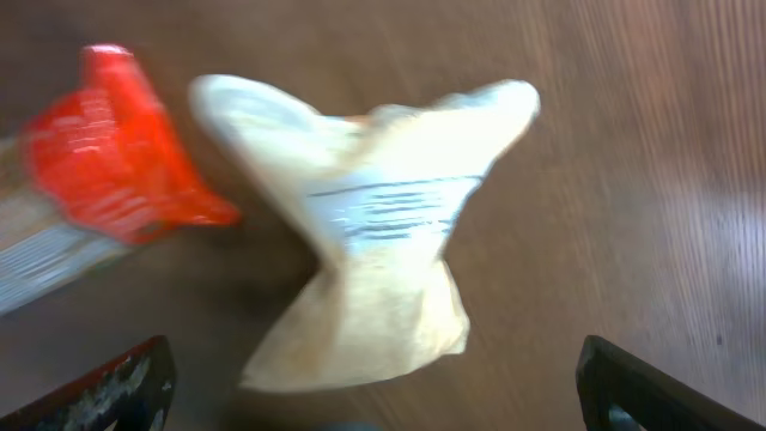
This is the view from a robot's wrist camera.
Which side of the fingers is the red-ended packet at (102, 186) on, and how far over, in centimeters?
Left by 13.3 cm
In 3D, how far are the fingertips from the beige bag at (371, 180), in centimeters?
6.7 cm
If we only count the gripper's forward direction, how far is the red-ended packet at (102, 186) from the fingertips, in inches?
3.9 in
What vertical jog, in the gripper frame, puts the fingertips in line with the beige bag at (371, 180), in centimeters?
Up by 2.3 cm
